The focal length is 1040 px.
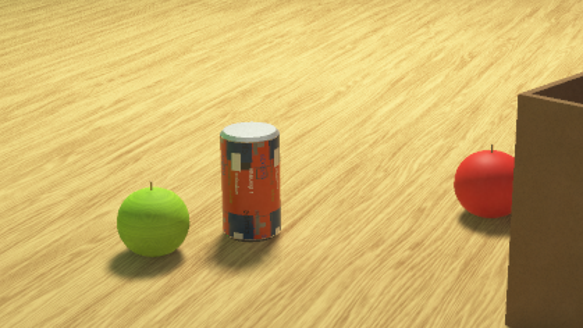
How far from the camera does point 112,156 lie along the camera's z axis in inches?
56.89

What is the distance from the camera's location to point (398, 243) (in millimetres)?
1149

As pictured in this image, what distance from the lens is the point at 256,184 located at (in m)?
1.130

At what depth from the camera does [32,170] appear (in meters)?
1.392

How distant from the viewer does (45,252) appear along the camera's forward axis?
3.719ft

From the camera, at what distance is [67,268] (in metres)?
1.092

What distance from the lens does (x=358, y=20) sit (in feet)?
7.663

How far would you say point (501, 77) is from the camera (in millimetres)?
1834
